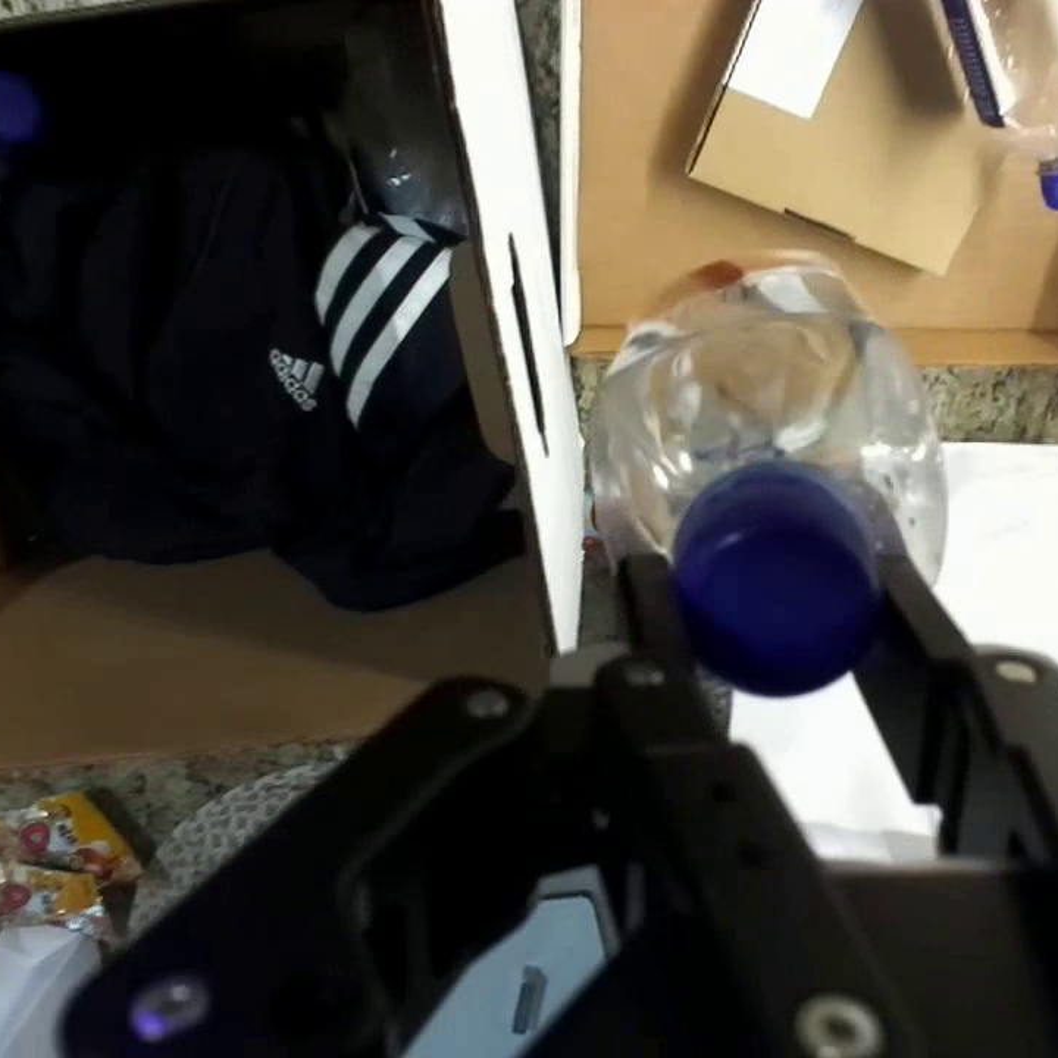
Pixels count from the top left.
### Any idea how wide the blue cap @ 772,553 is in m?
The blue cap @ 772,553: about 0.028 m.

